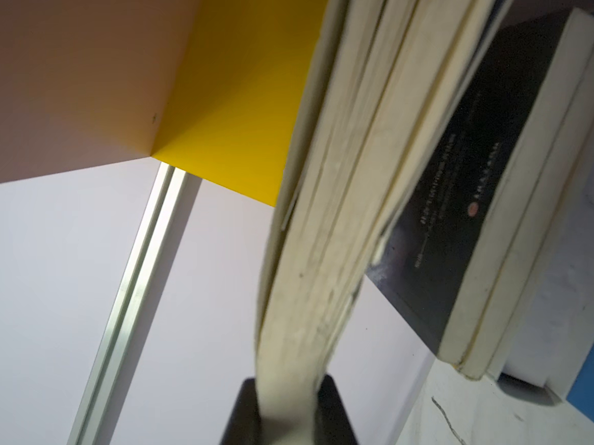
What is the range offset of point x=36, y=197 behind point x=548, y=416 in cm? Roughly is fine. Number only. 7
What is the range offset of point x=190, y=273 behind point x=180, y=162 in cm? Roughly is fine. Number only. 10
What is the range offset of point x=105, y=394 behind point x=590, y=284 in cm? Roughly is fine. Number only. 26
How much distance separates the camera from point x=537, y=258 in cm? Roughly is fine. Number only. 15
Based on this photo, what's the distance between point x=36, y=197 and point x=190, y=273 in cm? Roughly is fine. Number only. 19
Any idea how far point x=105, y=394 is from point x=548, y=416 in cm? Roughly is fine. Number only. 46
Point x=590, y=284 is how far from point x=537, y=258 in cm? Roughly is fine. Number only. 3
